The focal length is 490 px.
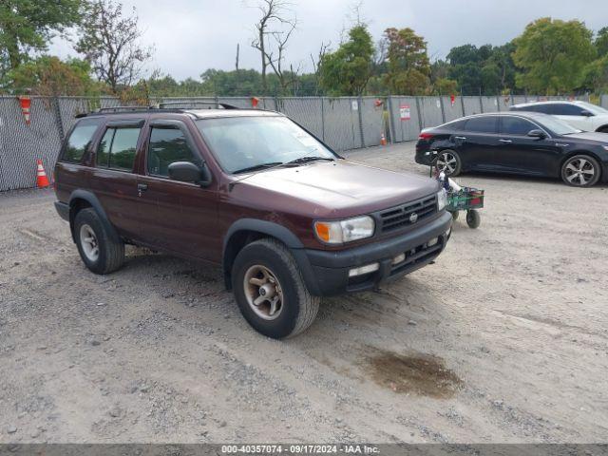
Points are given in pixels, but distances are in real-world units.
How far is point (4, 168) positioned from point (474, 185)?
10749mm

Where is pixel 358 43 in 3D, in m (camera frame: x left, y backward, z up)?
(-3.25, -29.41, 11.01)

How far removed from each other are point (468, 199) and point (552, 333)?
118 inches

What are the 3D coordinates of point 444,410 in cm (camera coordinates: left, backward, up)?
(-86, -303, -112)

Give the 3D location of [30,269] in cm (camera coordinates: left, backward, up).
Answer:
(331, -598, -50)

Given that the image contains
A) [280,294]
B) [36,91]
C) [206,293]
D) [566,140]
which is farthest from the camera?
[36,91]

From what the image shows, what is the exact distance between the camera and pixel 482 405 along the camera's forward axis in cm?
307

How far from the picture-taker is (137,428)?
296 centimetres

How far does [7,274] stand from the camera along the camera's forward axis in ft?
19.1

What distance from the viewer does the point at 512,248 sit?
20.1ft

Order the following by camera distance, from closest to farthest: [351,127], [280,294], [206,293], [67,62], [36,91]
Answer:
[280,294] → [206,293] → [36,91] → [351,127] → [67,62]

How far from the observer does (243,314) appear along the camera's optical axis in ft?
13.4

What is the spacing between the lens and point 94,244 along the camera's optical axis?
5.69 m

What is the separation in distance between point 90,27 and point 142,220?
21.3m

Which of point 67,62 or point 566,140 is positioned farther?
point 67,62

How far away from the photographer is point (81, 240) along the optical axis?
578cm

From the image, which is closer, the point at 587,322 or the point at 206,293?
the point at 587,322

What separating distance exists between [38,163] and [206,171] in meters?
9.85

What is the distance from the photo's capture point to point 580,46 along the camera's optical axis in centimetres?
3856

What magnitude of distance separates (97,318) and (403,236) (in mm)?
2856

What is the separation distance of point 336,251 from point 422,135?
9107mm

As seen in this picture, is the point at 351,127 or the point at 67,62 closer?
the point at 351,127

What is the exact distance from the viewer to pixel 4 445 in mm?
2871
